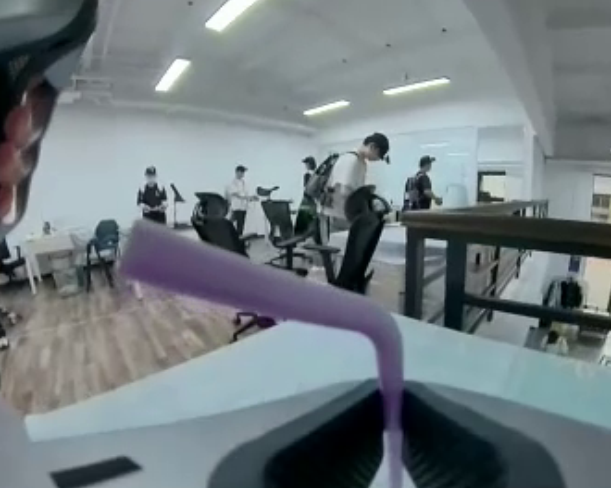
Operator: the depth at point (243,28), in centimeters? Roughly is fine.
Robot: About 387 cm from the camera.
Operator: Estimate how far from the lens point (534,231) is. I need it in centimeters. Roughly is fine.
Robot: 51 cm or so.
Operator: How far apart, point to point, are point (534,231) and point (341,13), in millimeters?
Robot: The distance is about 4337 mm.
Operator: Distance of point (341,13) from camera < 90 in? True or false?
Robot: False
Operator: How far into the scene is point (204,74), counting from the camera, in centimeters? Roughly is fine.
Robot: It's 518 cm away.
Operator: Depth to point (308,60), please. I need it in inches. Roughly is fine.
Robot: 190 in.
